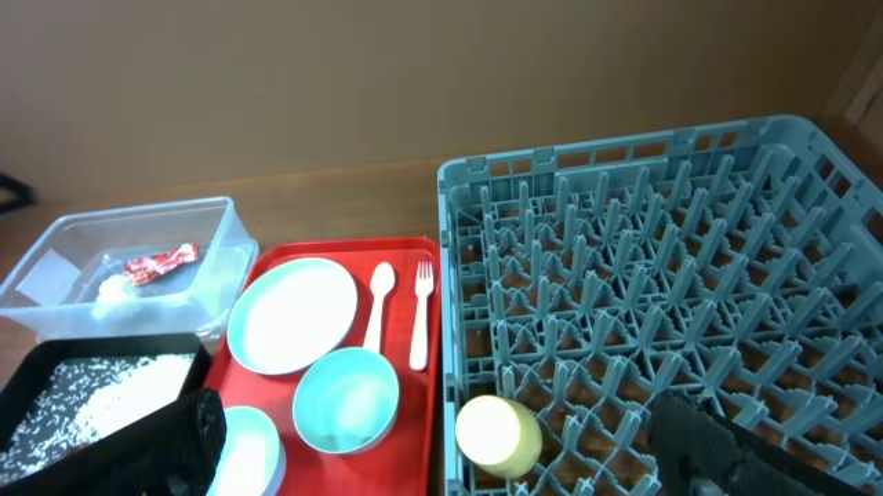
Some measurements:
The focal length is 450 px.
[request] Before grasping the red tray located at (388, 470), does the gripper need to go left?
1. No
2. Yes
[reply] 2
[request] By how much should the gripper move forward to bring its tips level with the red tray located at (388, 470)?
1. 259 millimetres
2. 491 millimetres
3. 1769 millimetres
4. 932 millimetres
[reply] 1
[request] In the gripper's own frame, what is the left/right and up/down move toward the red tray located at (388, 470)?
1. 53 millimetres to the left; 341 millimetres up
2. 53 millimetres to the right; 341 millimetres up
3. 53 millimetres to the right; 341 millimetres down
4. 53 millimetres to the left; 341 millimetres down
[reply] 4
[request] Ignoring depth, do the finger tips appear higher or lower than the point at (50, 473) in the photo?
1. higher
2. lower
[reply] 1
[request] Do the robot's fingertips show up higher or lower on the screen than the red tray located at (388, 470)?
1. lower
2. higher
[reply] 2
